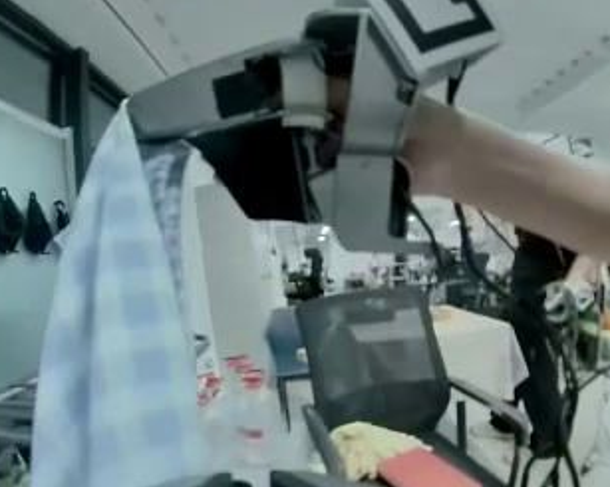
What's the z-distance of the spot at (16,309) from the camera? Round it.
About 0.82 m from the camera.
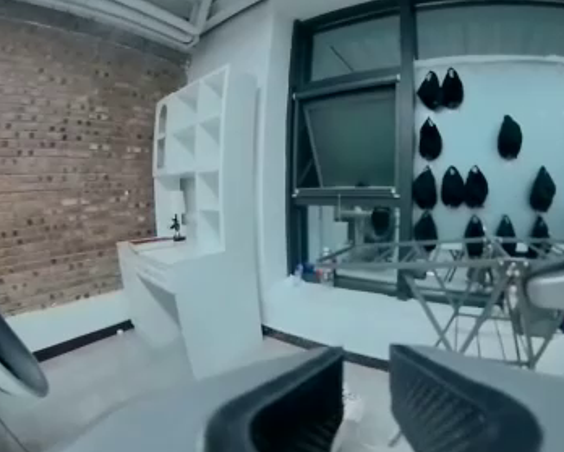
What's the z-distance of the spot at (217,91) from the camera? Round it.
About 1.57 m from the camera.
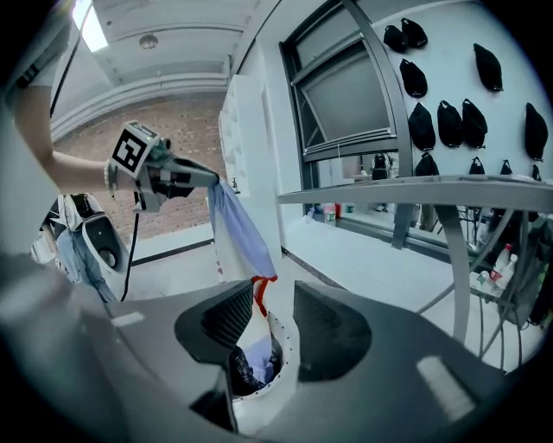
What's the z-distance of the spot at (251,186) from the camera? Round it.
About 1.10 m from the camera.
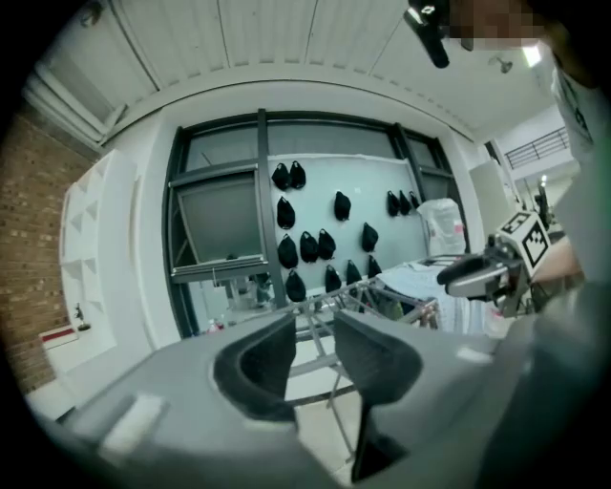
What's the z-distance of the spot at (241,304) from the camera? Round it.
About 1.15 m from the camera.
